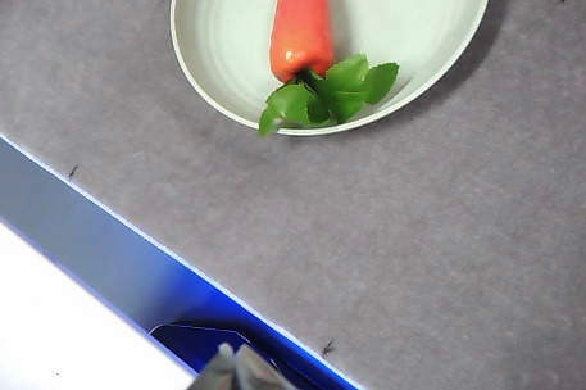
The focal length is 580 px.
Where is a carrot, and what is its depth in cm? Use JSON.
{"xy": [300, 36], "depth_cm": 34.0}
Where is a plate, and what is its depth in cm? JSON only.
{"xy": [407, 4], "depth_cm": 36.5}
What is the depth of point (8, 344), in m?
0.411
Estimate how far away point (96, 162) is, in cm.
40.8
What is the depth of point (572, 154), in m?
0.319
